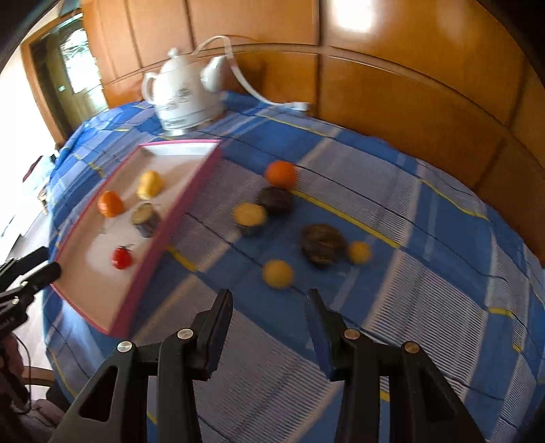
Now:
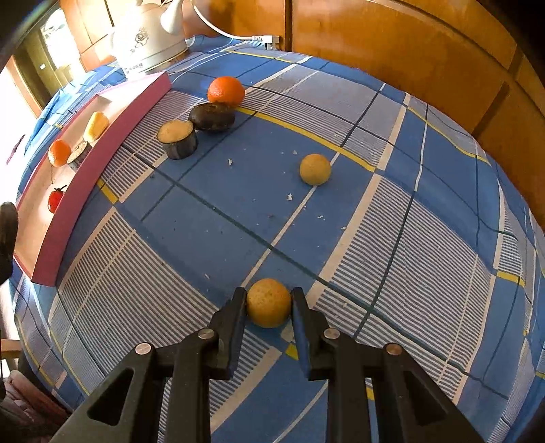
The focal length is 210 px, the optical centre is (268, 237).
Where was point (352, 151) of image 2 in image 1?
[382, 232]
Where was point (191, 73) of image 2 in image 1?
[239, 142]
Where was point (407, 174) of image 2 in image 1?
[421, 247]
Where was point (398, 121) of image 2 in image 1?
[415, 197]
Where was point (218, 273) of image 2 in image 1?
[298, 331]
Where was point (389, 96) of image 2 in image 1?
[408, 170]
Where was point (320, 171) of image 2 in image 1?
[362, 255]
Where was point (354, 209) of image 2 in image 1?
[384, 280]
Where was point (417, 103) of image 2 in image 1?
[429, 172]
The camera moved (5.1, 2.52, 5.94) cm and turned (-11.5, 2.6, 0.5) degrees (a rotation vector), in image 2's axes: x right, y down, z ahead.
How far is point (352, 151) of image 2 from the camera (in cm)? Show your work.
In image 1: (382, 232)
Lens distortion: too large to triangulate
Depth ≈ 16.8 cm
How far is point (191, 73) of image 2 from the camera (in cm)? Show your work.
In image 1: (239, 142)
Lens distortion: too large to triangulate
Depth ≈ 23.4 cm
